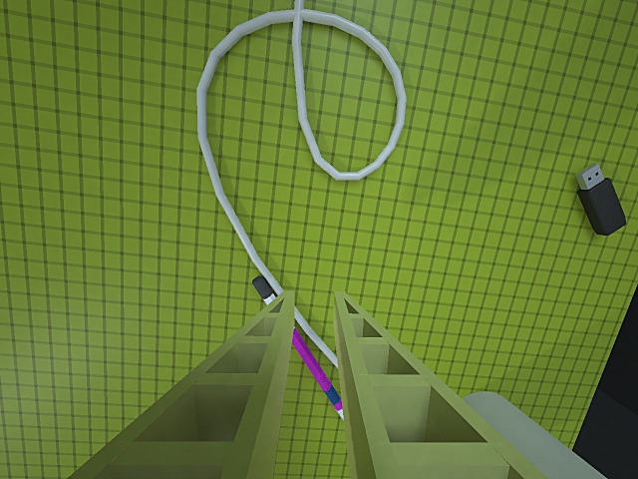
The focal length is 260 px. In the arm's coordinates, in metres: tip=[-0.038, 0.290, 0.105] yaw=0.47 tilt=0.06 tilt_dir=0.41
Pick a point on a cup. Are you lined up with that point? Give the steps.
Cup: pixel (530, 438)
Spot straight below the gripper: (310, 269)
Error right in the picture ≈ 0.133 m
Error up in the picture ≈ -0.093 m
Picture right, in the arm's axes = (cos(yaw), sin(yaw)) = (cos(0.47), sin(0.47)) = (0.892, 0.453)
Picture up, in the arm's axes = (-sin(yaw), cos(yaw)) = (-0.453, 0.892)
Move = error right × picture right + error up × picture up = 0.133 × (0.892, 0.453) + (-0.093) × (-0.453, 0.892) = (0.161, -0.023) m
Goal = tip + move = (-0.038, 0.290) + (0.161, -0.023) = (0.123, 0.267) m
Distance to move = √(0.161² + (-0.023)²) = 0.163 m
Lined up (within 0.02 m)? 0.163 ≥ 0.02, so no
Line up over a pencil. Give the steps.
Pencil: pixel (303, 350)
Spot straight below the gripper: (310, 269)
Error right in the picture ≈ -0.004 m
Error up in the picture ≈ -0.055 m
Picture right, in the arm's axes = (cos(yaw), sin(yaw)) = (cos(0.47), sin(0.47)) = (0.892, 0.453)
Picture up, in the arm's axes = (-sin(yaw), cos(yaw)) = (-0.453, 0.892)
Move = error right × picture right + error up × picture up = -0.004 × (0.892, 0.453) + (-0.055) × (-0.453, 0.892) = (0.021, -0.051) m
Goal = tip + move = (-0.038, 0.290) + (0.021, -0.051) = (-0.017, 0.239) m
Distance to move = √(0.021² + (-0.051)²) = 0.055 m
Lined up to begin with (within 0.02 m)? 0.055 ≥ 0.02, so no
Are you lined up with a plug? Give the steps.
Plug: pixel (600, 201)
Spot straight below the gripper: (310, 269)
Error right in the picture ≈ 0.187 m
Error up in the picture ≈ 0.048 m
Picture right, in the arm's axes = (cos(yaw), sin(yaw)) = (cos(0.47), sin(0.47)) = (0.892, 0.453)
Picture up, in the arm's axes = (-sin(yaw), cos(yaw)) = (-0.453, 0.892)
Move = error right × picture right + error up × picture up = 0.187 × (0.892, 0.453) + 0.048 × (-0.453, 0.892) = (0.145, 0.128) m
Goal = tip + move = (-0.038, 0.290) + (0.145, 0.128) = (0.107, 0.418) m
Distance to move = √(0.145² + 0.128²) = 0.193 m
Lined up (within 0.02 m)? 0.193 ≥ 0.02, so no
